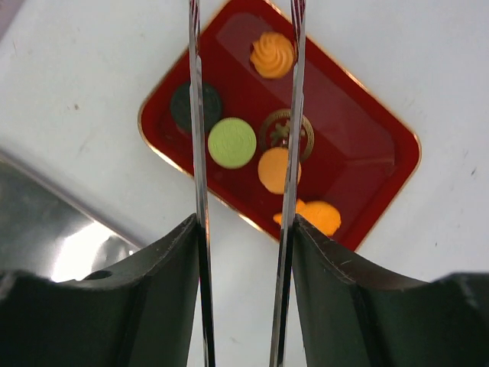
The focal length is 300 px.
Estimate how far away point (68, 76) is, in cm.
26.0
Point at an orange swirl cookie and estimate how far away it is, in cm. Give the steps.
Pixel: (272, 57)
Opposite edges: (257, 70), (288, 39)
Size in the image = √((288 − 257)² + (70 − 39)²) = 44 px
Real size ≈ 3.9 cm
Depth = focal length × real size / size in the image = 300 × 3.9 / 44 = 26.6 cm
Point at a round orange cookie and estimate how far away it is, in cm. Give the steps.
Pixel: (272, 164)
Opposite edges: (269, 191), (274, 147)
Size in the image = √((274 − 269)² + (191 − 147)²) = 44 px
Real size ≈ 4.1 cm
Depth = focal length × real size / size in the image = 300 × 4.1 / 44 = 28.0 cm
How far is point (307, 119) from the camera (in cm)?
29.0
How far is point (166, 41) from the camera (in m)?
0.270
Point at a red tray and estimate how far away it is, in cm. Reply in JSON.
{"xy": [362, 160], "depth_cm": 30.2}
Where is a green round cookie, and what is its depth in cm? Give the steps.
Pixel: (231, 141)
Opposite edges: (232, 118), (232, 168)
Size in the image = 168 − 118 = 50 px
Real size ≈ 4.6 cm
Depth = focal length × real size / size in the image = 300 × 4.6 / 50 = 27.6 cm
